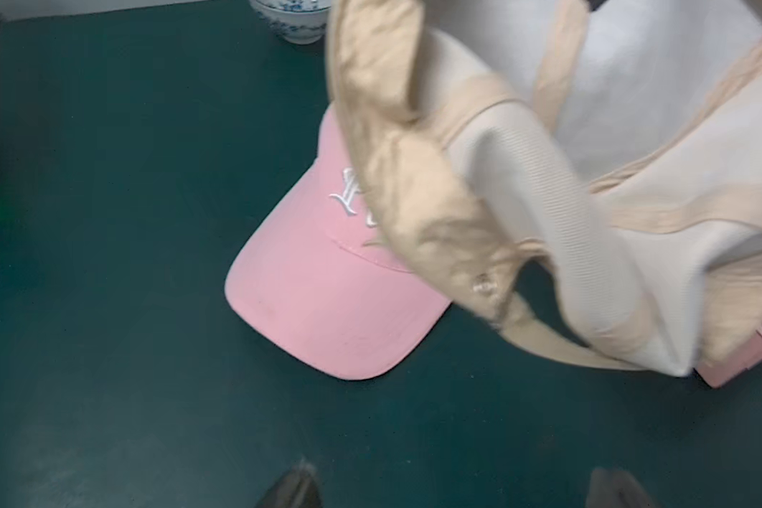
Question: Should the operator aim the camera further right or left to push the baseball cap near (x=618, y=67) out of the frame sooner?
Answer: Left.

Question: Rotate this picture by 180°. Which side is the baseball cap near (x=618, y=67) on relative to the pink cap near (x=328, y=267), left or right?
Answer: Left.

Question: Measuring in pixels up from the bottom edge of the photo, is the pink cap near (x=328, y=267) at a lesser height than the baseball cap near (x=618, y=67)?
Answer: Yes.

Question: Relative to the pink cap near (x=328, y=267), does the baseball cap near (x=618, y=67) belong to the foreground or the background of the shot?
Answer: The foreground.

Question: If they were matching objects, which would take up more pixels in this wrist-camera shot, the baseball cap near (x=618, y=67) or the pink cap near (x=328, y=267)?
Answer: The baseball cap.

